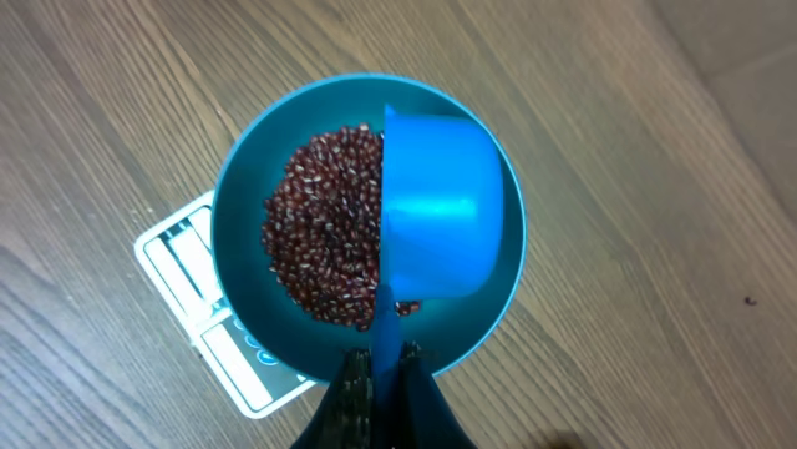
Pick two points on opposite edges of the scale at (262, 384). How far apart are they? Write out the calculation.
Real span ≈ 15.3 cm
Edges: (170, 216), (273, 410)
Apparent span = √((273 − 170)² + (410 − 216)²) = 220 px
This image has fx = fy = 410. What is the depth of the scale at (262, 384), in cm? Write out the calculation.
Depth = focal length × real span / apparent span = 410 × 15.3 / 220 = 28.5 cm
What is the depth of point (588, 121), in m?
0.35
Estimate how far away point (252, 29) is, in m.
0.31
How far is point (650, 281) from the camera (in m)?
0.35
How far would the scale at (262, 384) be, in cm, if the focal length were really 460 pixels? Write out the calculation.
Depth = focal length × real span / apparent span = 460 × 15.3 / 220 = 32.0 cm
